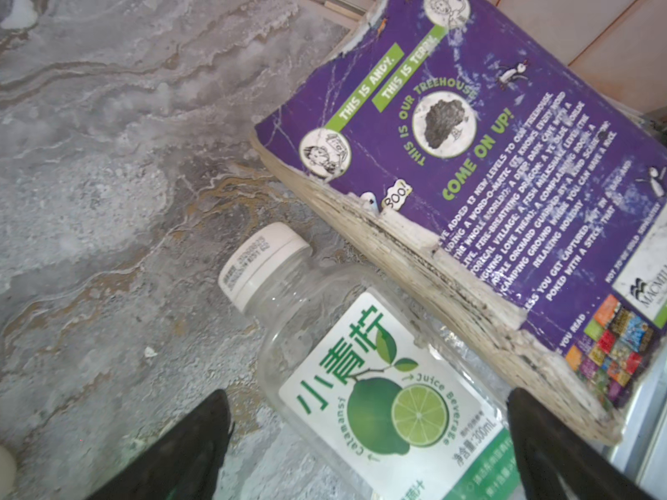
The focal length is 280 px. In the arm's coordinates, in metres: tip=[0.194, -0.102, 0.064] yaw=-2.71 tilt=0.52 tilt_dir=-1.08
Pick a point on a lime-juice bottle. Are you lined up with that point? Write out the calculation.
Lime-juice bottle: pixel (377, 381)
Spot straight below the gripper: (374, 387)
Offset right in the picture ≈ 0.001 m
Offset up in the picture ≈ 0.002 m
Picture right, in the arm's axes = (cos(yaw), sin(yaw)) = (cos(-2.71), sin(-2.71)) = (-0.908, -0.418)
Picture up, in the arm's axes = (-sin(yaw), cos(yaw)) = (0.418, -0.908)
Move = offset right * picture right + offset up * picture up = 0.001 * (-0.908, -0.418) + 0.002 * (0.418, -0.908) = (0.000, -0.002) m
New position = tip + move = (0.194, -0.102) + (0.000, -0.002) = (0.194, -0.104) m
Length of the move = sqrt(0.000^2 + (-0.002)^2) = 0.002 m
Lined up (within 0.02 m)? 0.002 < 0.02, so yes
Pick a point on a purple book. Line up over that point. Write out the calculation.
Purple book: pixel (507, 173)
Spot straight below the gripper: (374, 387)
Offset right in the picture ≈ 0.060 m
Offset up in the picture ≈ 0.083 m
Picture right, in the arm's axes = (cos(yaw), sin(yaw)) = (cos(-2.71), sin(-2.71)) = (-0.908, -0.418)
Picture up, in the arm's axes = (-sin(yaw), cos(yaw)) = (0.418, -0.908)
Move = offset right * picture right + offset up * picture up = 0.060 * (-0.908, -0.418) + 0.083 * (0.418, -0.908) = (-0.020, -0.100) m
New position = tip + move = (0.194, -0.102) + (-0.020, -0.100) = (0.174, -0.202) m
Length of the move = sqrt((-0.020)^2 + (-0.100)^2) = 0.102 m
Lined up to begin with (within 0.02 m)? 0.102 >= 0.02, so no
